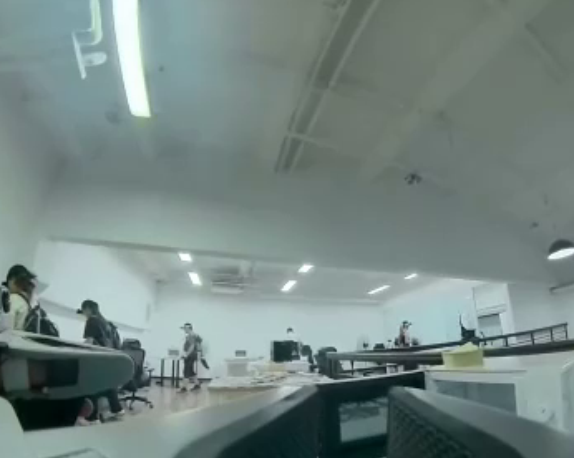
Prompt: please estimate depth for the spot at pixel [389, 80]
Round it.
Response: About 231 cm

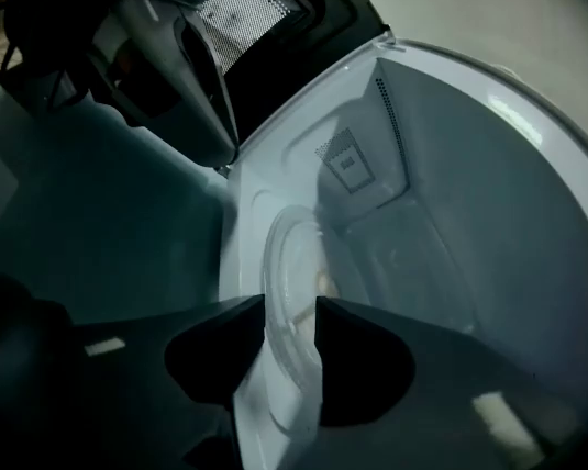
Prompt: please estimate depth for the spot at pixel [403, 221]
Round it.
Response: About 28 cm

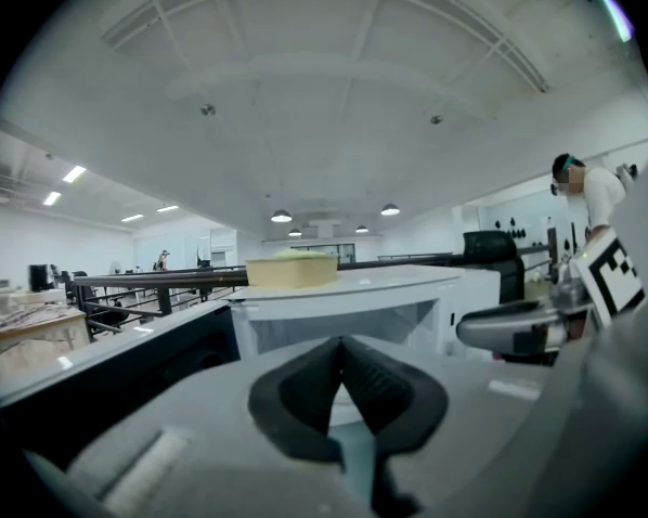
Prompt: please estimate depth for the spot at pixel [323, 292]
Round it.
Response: About 20 cm

